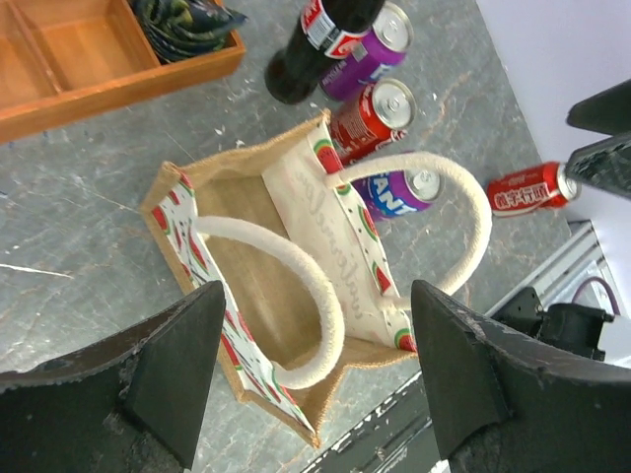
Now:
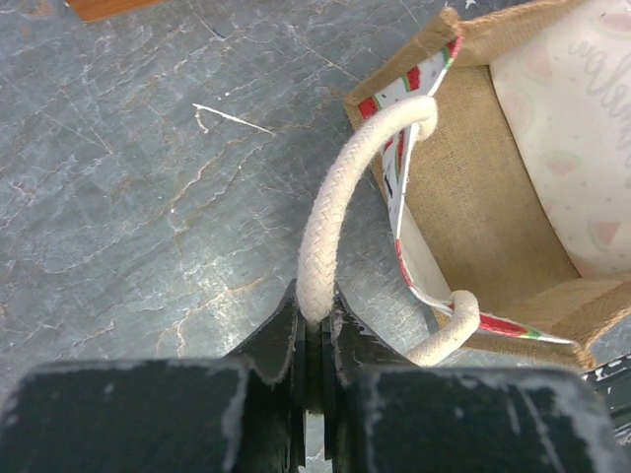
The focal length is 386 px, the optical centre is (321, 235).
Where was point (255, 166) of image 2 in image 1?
[56, 309]
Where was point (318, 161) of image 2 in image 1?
[120, 293]
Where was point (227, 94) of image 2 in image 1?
[15, 247]
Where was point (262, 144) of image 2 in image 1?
[61, 288]
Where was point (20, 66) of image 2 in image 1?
out of view
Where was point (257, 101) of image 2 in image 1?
[51, 249]
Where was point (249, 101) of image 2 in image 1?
[42, 251]
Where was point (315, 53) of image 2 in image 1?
[105, 199]
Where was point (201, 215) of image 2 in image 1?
out of view
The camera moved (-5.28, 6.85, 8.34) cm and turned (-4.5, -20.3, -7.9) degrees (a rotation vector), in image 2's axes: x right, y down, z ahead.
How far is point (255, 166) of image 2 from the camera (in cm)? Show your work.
In image 1: (56, 309)
Lens distortion: small
With the camera's turn undone = (56, 309) rotated by (4.5, 20.3, 7.9) degrees = (220, 246)
Shift in y = 246 - 166 = 80 px
Pixels from centre = 246 - 235 = 11 px
Depth = (focal length · move down - pixels from centre · move ahead) / shift = (386 · 6.85 - 11 · 8.34) / 80 = (2644.1 - 91.74) / 80 = 2552.36 / 80 = 31.9 cm
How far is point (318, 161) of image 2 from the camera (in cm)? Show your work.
In image 1: (120, 293)
Lens distortion: small
With the camera's turn undone = (120, 293) rotated by (4.5, 20.3, 7.9) degrees = (269, 241)
Shift in y = 241 - 161 = 80 px
Pixels from centre = 241 - 235 = 6 px
Depth = (focal length · move down - pixels from centre · move ahead) / shift = (386 · 6.85 - 6 · 8.34) / 80 = (2644.1 - 50.04) / 80 = 2594.06 / 80 = 32.4 cm
